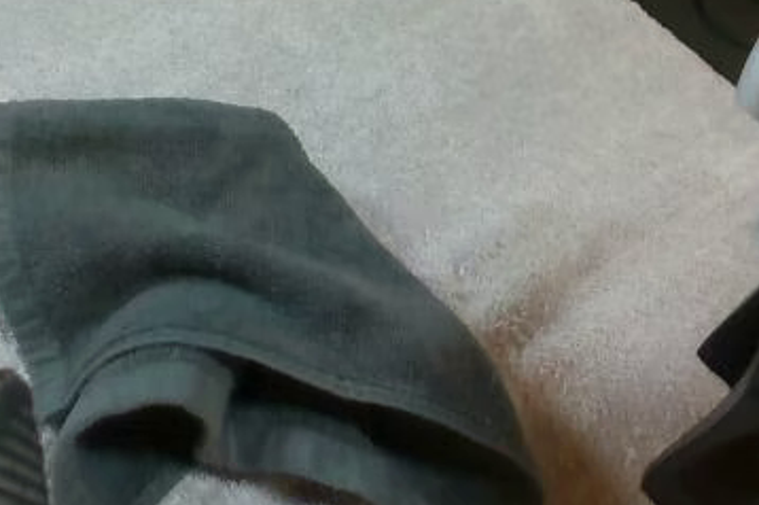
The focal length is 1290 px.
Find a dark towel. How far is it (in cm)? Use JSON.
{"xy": [208, 312], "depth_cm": 50.3}
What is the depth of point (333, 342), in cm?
50.6
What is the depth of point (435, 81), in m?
0.688
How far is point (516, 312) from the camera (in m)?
0.596
